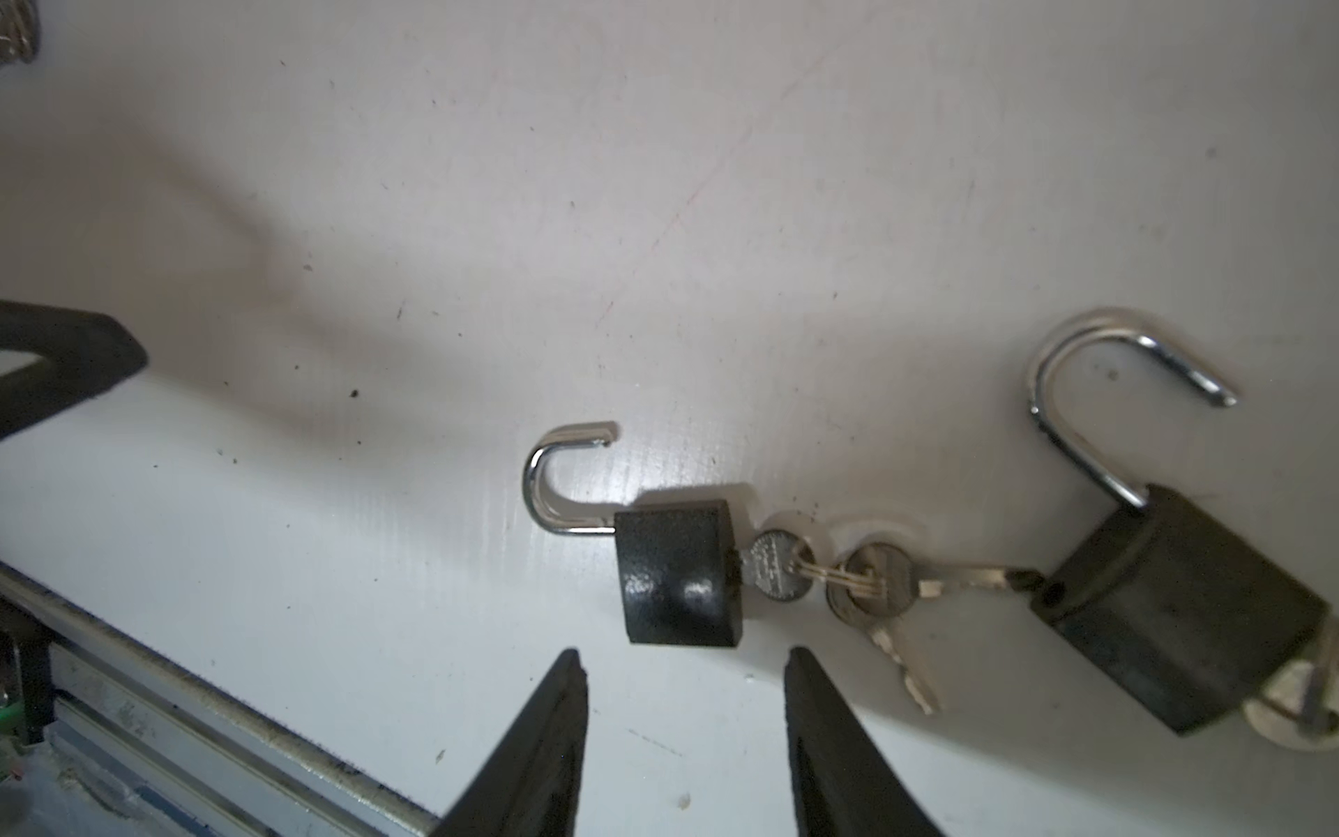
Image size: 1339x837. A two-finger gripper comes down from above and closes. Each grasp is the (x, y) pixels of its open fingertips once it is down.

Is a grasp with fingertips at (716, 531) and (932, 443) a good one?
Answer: No

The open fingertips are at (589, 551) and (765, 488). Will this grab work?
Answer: Yes

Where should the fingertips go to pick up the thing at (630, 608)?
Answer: [[592, 563], [783, 568]]

